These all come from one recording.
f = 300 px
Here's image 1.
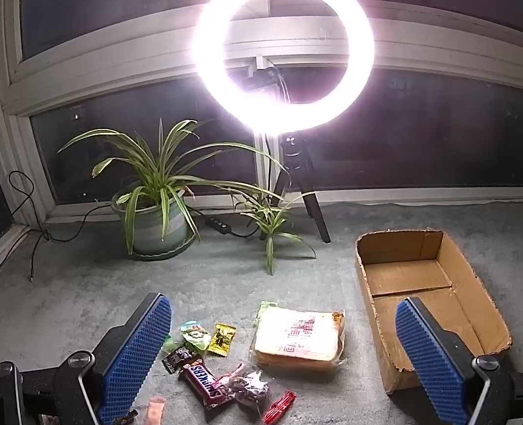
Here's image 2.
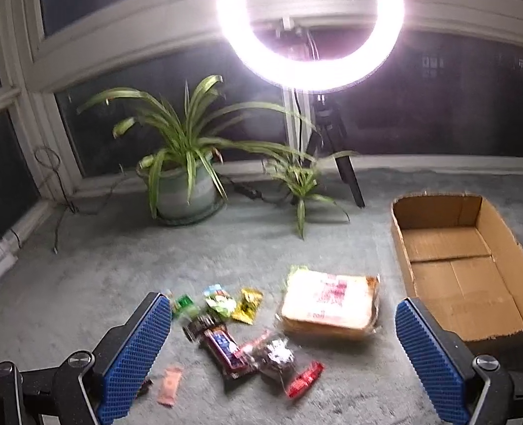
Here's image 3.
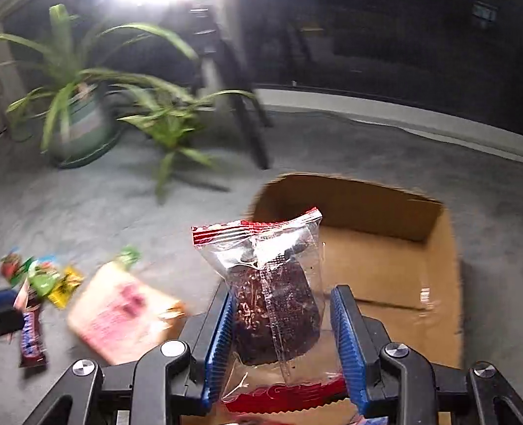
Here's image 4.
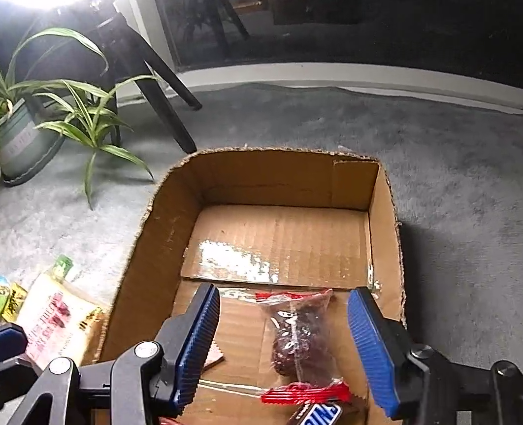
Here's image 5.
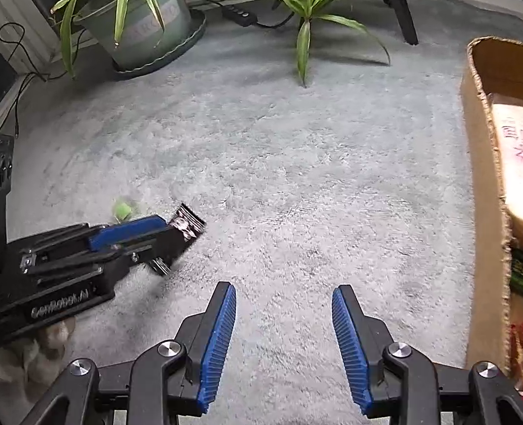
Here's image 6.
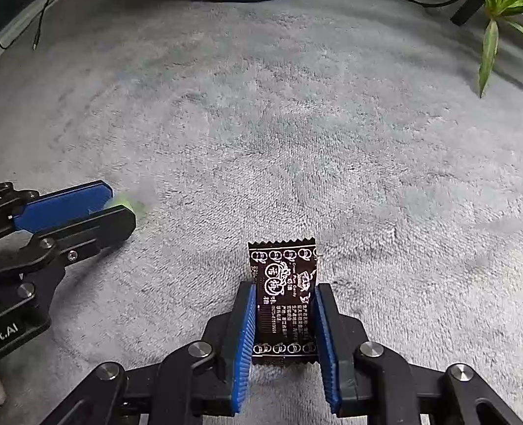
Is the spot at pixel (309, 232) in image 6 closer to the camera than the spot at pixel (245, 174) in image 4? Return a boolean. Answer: True
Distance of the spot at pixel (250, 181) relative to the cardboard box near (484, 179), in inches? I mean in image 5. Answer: 6.4 in.
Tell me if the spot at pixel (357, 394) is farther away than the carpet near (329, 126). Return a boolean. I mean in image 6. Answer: False
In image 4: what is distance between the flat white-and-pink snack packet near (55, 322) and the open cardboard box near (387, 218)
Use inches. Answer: 10.8 in.
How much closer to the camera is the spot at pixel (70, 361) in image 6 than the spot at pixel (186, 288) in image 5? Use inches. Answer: 3.0 in.
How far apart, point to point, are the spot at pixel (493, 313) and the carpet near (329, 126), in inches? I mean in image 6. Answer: 5.3 in.
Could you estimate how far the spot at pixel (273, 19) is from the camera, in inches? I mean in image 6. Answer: 8.5 in.
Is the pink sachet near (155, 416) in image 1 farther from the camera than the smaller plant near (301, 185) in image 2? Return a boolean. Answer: False
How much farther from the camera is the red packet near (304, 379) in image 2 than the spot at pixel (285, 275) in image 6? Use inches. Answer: 6.1 in.
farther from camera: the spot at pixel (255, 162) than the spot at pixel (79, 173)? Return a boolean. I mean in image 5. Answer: False
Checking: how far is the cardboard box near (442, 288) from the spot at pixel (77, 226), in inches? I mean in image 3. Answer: 16.5 in.
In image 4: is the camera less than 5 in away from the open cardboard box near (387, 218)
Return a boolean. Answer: False
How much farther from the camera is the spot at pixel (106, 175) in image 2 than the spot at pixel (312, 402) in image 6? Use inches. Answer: 27.4 in.
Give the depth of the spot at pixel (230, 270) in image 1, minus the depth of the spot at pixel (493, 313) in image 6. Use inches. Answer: 16.3 in.
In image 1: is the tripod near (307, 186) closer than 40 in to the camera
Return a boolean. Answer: True
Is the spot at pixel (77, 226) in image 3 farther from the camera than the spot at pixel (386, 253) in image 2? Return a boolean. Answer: False
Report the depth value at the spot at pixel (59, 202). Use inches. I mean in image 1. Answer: 31.1 in.
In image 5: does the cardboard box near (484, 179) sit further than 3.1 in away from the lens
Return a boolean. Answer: True
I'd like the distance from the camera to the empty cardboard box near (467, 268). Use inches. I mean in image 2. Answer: 14.0 in.
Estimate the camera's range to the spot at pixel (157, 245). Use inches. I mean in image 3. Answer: 12.5 in.
